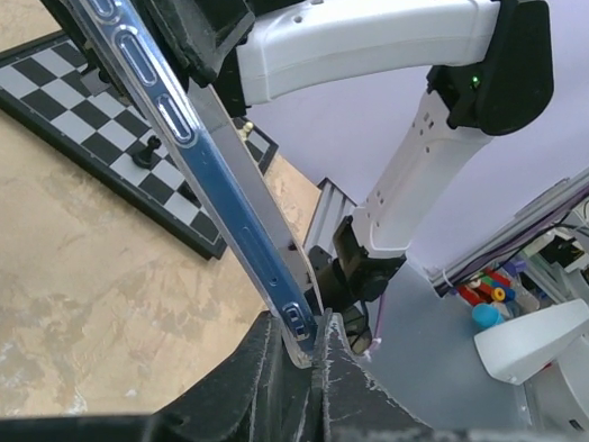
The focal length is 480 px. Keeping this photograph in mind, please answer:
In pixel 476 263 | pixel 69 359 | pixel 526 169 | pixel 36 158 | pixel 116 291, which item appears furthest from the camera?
pixel 476 263

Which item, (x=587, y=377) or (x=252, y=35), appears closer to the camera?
(x=252, y=35)

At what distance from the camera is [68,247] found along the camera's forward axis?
1.545 ft

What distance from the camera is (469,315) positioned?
0.943 metres

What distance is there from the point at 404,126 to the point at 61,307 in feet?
1.967

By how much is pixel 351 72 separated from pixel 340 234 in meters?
0.275

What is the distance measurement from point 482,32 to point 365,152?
0.520m

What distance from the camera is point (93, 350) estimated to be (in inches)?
16.70

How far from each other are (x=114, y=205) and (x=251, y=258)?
0.444m

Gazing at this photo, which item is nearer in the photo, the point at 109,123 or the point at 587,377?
the point at 109,123

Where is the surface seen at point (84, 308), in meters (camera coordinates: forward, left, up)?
(0.443, 0.188, -0.079)

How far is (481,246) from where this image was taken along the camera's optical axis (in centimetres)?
87.9

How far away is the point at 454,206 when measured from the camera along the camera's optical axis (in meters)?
0.859

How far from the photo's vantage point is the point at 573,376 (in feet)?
3.593

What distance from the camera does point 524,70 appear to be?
356mm

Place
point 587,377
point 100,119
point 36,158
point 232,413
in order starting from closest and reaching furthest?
point 232,413 → point 36,158 → point 100,119 → point 587,377

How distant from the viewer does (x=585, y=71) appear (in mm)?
696

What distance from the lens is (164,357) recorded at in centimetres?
46.3

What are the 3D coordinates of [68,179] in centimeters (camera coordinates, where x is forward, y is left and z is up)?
(52.1, 23.5, 4.3)

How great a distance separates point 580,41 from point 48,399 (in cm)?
78.3

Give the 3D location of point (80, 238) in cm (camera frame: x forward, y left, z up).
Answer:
(48.7, 20.9, -1.8)

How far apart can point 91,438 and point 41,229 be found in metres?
0.486
